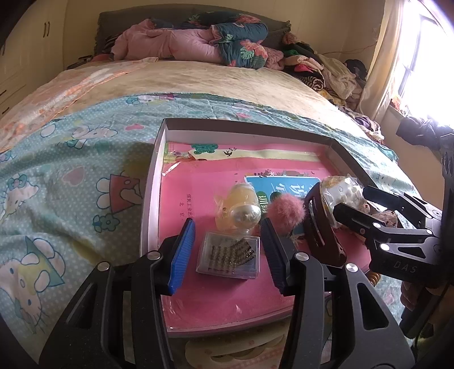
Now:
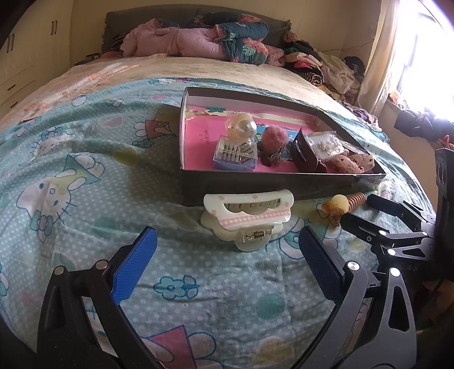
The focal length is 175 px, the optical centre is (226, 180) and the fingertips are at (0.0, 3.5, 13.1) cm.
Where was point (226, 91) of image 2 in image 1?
[218, 121]
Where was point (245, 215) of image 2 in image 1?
[237, 363]
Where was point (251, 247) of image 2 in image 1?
out of view
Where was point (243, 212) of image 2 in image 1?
[235, 359]
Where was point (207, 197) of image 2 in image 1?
[189, 351]
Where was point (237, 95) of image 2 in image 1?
[233, 126]
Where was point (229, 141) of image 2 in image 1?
[220, 237]
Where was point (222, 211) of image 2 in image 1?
[210, 364]
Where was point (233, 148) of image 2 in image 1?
[225, 251]
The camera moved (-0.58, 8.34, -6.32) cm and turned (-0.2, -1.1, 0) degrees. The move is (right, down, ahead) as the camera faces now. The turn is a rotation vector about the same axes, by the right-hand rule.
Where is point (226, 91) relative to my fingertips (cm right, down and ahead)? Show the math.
Same point in image 1: (218, 121)
Lens distortion: too large to triangulate
Depth ≈ 29.2 cm
Right of the camera ≈ 0.0 cm
Down from the camera ≈ -16.4 cm
Offset = (right, down, depth) - fingertips = (0.0, -16.4, 29.2) - (0.0, 3.5, 13.1) = (0.0, -19.9, 16.1) cm
Would the fingertips close on that exact spot? no
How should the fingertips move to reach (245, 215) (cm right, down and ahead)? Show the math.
Same point in image 1: (237, 363)
Lens distortion: too large to triangulate
Depth ≈ 12.3 cm
Right of the camera = (x - centre x) · depth / focal length = (245 - 226) · 12.3 / 175 = 1.3 cm
Down from the camera = (y - centre y) · depth / focal length = (215 - 180) · 12.3 / 175 = 2.5 cm
Offset = (right, down, depth) - fingertips = (1.3, 2.5, 12.3) - (0.0, 3.5, 13.1) = (1.3, -1.0, -0.8) cm
Would the fingertips close on that exact spot? maybe
